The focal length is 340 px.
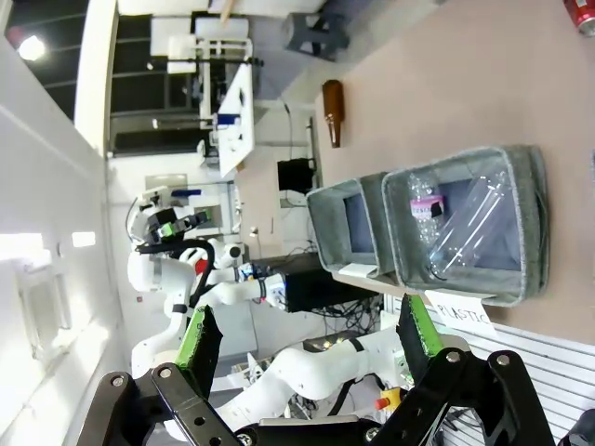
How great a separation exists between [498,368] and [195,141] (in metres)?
6.72

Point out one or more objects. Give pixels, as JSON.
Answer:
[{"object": "red can", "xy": [582, 14]}]

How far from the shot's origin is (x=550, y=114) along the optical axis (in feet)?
1.22

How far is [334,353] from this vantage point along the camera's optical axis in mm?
878

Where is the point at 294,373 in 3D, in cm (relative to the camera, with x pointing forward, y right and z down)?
(81.8, -0.9, 36.8)

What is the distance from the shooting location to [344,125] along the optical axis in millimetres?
926

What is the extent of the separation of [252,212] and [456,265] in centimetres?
204.1

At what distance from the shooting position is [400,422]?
74 millimetres

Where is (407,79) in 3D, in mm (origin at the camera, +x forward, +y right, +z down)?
(653, 235, -322)

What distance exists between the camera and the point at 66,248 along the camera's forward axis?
10.297 feet

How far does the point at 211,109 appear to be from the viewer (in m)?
5.58

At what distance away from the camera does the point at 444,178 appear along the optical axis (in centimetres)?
57.2

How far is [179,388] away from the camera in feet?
0.30

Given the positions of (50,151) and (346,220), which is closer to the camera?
(346,220)

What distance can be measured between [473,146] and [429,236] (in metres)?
0.18

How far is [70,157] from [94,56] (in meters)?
2.46

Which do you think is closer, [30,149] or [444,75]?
[444,75]

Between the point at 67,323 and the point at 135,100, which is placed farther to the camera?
the point at 135,100
